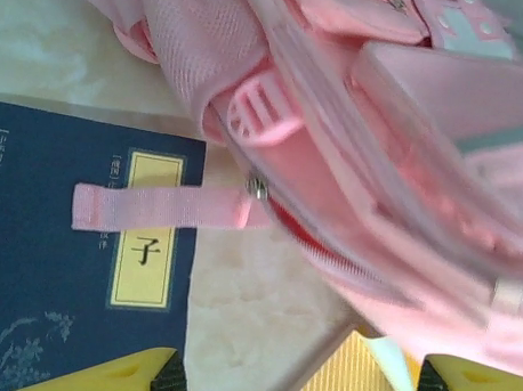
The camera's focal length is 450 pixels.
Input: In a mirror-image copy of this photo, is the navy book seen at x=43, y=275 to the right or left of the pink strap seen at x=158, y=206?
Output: right
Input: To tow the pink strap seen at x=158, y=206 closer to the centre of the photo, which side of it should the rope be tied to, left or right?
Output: right
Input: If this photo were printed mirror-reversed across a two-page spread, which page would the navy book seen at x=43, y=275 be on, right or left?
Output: right
